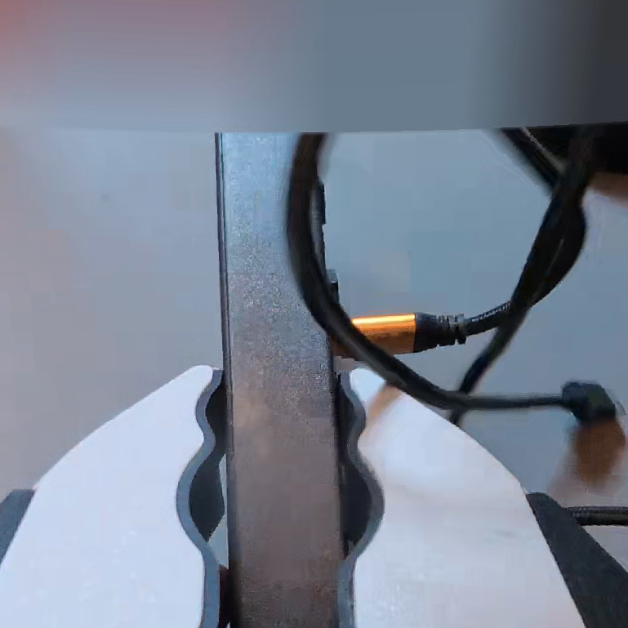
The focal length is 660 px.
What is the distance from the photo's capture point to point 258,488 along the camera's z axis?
0.359 feet

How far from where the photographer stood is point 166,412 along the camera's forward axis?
10.8 cm

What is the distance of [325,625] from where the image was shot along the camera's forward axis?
0.325ft

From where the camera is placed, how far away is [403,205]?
24.8cm

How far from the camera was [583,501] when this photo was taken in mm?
230

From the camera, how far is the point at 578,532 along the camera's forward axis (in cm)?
8.6

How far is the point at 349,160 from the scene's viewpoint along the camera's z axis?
0.245 m

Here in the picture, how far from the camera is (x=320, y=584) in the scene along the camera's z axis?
10.2 centimetres
